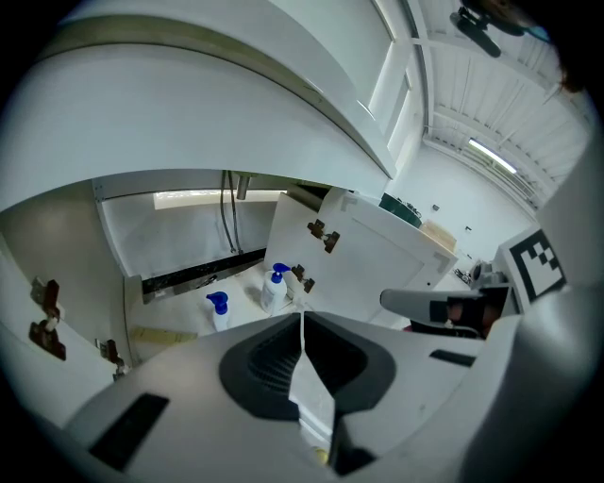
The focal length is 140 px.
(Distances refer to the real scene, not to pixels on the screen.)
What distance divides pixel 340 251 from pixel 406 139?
126.96 inches

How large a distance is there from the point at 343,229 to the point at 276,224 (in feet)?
0.916

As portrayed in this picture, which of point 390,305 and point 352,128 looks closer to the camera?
point 390,305

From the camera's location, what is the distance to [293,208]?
18.22 inches

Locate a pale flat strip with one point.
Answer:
[165, 333]

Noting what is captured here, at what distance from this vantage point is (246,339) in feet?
0.207

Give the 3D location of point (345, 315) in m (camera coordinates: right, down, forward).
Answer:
(0.135, 0.228, 0.401)

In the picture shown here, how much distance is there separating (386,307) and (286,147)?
7.79 inches

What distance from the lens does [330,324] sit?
0.079 meters

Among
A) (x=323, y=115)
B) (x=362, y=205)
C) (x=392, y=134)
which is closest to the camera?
(x=323, y=115)

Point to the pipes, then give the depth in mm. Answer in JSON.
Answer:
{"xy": [233, 212], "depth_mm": 536}

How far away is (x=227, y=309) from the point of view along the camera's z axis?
0.324 meters

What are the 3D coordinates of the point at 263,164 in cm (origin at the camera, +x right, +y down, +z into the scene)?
(-4.1, -8.3, 13.9)

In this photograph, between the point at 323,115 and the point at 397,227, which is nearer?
the point at 323,115

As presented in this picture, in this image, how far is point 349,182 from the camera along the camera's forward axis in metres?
0.294

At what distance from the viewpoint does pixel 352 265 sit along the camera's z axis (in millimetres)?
354

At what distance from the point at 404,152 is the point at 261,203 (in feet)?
10.608

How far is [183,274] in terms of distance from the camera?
611mm

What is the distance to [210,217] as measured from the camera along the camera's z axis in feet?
1.882
